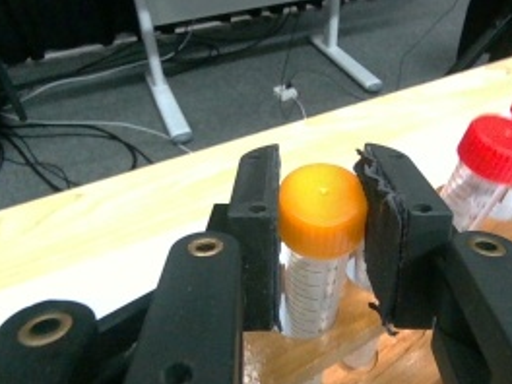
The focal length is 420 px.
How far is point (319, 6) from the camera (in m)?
2.209
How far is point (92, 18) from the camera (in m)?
1.806
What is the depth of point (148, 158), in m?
1.318
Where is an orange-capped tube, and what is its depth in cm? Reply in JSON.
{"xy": [320, 212], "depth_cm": 9.2}
